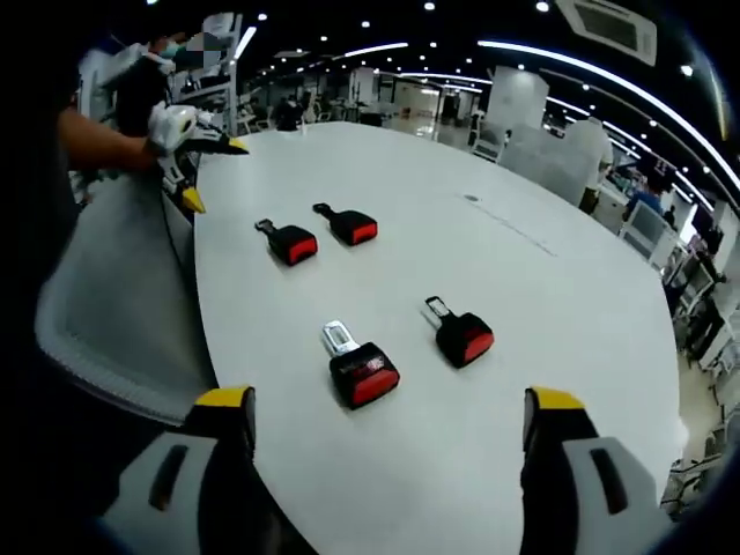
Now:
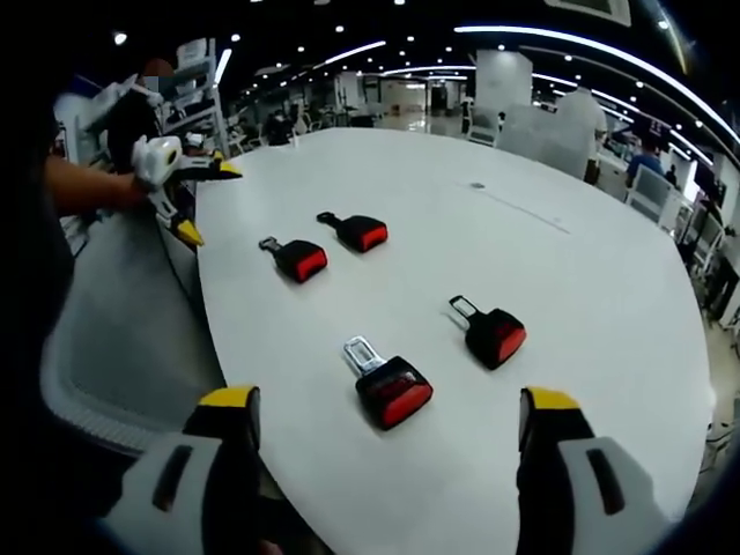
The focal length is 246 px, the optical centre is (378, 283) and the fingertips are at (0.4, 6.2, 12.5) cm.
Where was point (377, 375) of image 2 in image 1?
[350, 357]
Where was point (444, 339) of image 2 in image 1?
[416, 334]
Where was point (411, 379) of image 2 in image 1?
[380, 364]
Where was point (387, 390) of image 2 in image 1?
[357, 372]
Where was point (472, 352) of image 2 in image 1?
[441, 349]
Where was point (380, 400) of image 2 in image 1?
[351, 380]
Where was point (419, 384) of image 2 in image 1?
[387, 369]
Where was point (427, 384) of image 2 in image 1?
[395, 371]
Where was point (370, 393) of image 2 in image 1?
[342, 373]
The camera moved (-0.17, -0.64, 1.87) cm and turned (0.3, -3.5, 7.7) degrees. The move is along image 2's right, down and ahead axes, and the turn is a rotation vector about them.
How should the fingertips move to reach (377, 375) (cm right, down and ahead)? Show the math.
Match in image 1: (350, 357)
Lens distortion: too large to triangulate
Estimated depth ≈ 18.3 cm
Right of the camera ≈ 0.0 cm
Down from the camera ≈ 7.2 cm
Offset = (right, down, depth) − fingertips = (0.0, 7.2, 18.3) − (0.4, 6.2, 12.5) = (-0.4, 1.0, 5.8) cm
Between the fingers? no
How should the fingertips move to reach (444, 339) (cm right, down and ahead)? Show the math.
Match in image 1: (416, 334)
Lens distortion: small
With the camera's turn undone = (416, 334) rotated by (-0.3, 3.5, -7.7) degrees = (438, 329)
Disparity in y = 329 − 339 = -10 px
Pixels from centre = 329 − 283 = 46 px
Depth = (focal length × move down − pixels from centre × move ahead) / disparity = (246 × (-0.64) − 46 × 1.87) / (-10) = (-157.44 − 86.02) / (-10) = -243.46 / (-10) = 24.3 cm
Right of the camera ≈ 6.9 cm
Down from the camera ≈ 5.8 cm
Offset = (right, down, depth) − fingertips = (6.9, 5.8, 24.3) − (0.4, 6.2, 12.5) = (6.5, -0.4, 11.8) cm
Between the fingers? no
